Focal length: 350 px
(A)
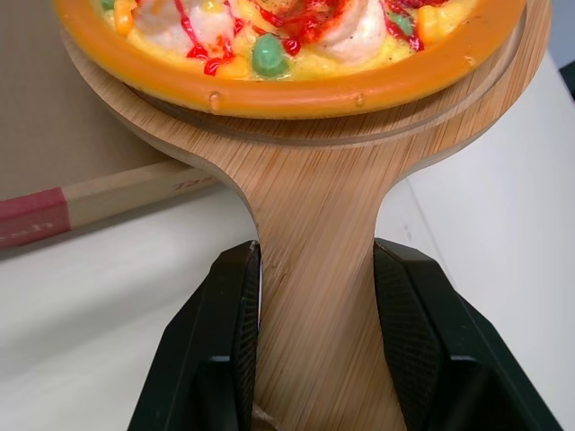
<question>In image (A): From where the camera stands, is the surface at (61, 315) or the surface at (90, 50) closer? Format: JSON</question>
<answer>{"answer": "surface at (90, 50)"}</answer>
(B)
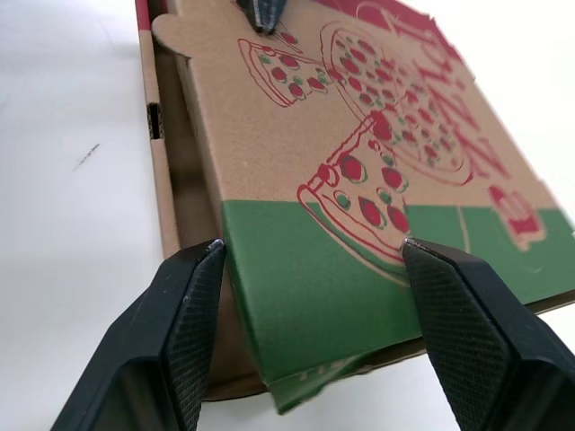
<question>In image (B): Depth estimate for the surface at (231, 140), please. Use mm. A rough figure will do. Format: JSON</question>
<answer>{"answer_mm": 111}</answer>
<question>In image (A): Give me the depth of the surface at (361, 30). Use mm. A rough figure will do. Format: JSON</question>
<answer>{"answer_mm": 105}</answer>
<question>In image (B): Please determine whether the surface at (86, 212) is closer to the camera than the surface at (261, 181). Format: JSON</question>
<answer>{"answer": false}</answer>
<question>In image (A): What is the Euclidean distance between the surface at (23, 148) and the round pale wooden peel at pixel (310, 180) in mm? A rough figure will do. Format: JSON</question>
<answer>{"answer_mm": 147}</answer>
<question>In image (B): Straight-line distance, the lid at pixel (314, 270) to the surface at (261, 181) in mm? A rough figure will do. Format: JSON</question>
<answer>{"answer_mm": 31}</answer>
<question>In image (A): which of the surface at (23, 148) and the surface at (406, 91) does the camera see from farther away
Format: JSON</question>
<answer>{"answer": "surface at (23, 148)"}</answer>
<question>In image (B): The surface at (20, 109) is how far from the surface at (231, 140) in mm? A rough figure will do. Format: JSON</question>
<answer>{"answer_mm": 148}</answer>
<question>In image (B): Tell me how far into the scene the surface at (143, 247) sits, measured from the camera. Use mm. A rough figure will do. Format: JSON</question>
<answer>{"answer_mm": 169}</answer>
